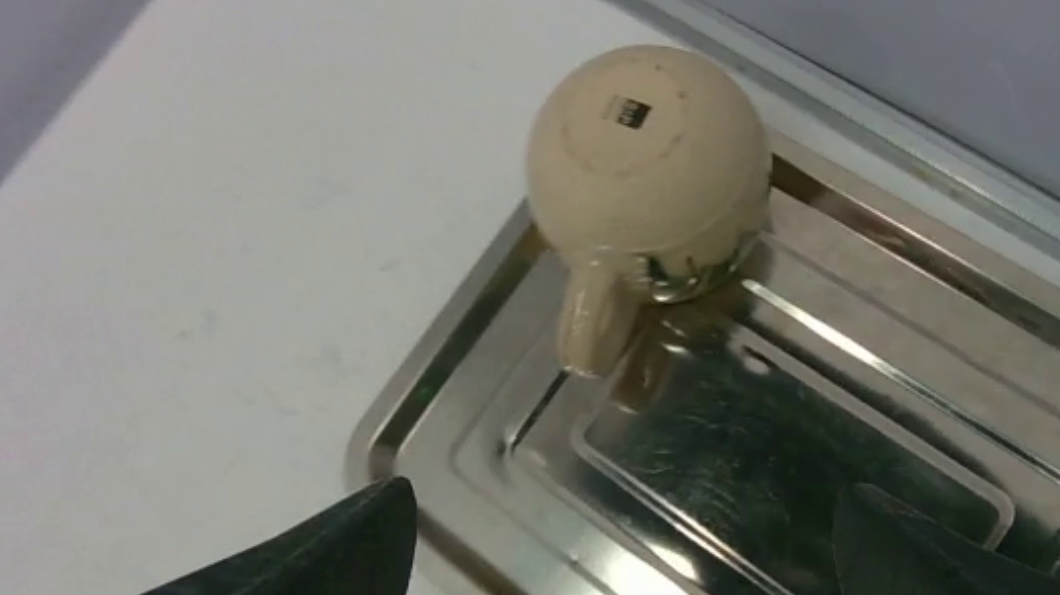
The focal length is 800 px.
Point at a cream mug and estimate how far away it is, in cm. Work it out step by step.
Pixel: (650, 144)
Edges: (624, 50), (674, 300)
Span in pixels = √((674 - 624)² + (300 - 50)²) = 255 px
Real span ≈ 9.7 cm
Distance from the camera = focal length × real span / span in pixels = 800 × 9.7 / 255 = 30.4 cm
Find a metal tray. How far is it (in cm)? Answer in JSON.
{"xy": [632, 519], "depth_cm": 35.6}
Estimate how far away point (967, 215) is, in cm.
36.8
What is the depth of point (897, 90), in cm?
39.7
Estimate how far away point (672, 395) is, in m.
0.365
